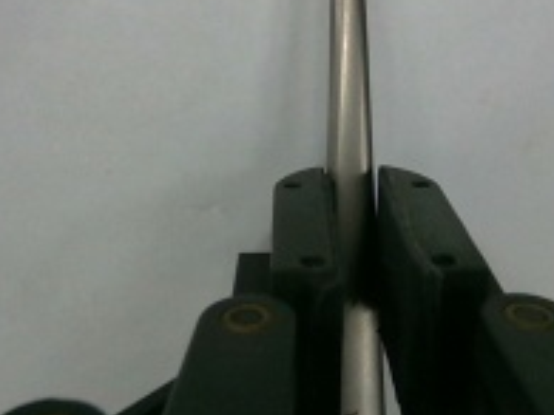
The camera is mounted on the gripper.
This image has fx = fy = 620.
If you measured straight from the surface at (396, 21) to the fork at pixel (348, 49) with a ruler, what would you get?
about 19 millimetres
Report the depth value at the surface at (69, 1).
about 111 millimetres
Looking at this photo, what's the depth of the fork at pixel (348, 49)?
about 106 millimetres
Report the depth value at the surface at (69, 27).
about 112 millimetres
Would you say the surface at (9, 203) sits under 300 millimetres away from the camera?
yes
Depth reading at the surface at (191, 262)?
about 119 millimetres
depth of the surface at (80, 217)
about 116 millimetres
